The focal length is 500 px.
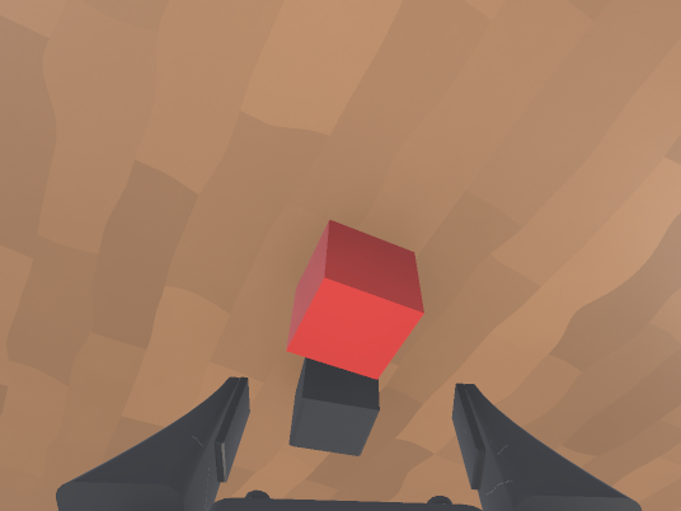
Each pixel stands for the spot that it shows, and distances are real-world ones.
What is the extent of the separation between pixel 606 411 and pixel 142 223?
0.171 meters

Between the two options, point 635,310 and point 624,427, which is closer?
point 635,310

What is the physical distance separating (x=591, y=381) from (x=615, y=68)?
108mm

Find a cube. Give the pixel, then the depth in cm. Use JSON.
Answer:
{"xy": [355, 301], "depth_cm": 12.1}

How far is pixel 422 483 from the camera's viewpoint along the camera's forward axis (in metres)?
0.211

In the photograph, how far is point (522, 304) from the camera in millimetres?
154

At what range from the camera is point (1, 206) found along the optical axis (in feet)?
0.458

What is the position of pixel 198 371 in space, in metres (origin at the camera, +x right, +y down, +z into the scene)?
(-0.049, 0.040, 0.175)

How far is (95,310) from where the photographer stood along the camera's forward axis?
16.0 cm

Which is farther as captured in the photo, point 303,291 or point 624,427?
point 624,427

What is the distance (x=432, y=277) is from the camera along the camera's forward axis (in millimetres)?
149

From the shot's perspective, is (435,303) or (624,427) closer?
(435,303)

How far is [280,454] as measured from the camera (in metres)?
0.201

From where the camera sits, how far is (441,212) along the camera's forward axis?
5.37 inches

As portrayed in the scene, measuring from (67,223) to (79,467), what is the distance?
0.123 meters

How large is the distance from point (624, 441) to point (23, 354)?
0.221m

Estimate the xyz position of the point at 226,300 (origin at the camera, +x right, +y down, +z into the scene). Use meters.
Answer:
(-0.035, 0.014, 0.156)

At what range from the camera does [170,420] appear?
0.191 meters

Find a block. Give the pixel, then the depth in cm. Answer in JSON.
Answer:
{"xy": [333, 409], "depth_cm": 14.8}
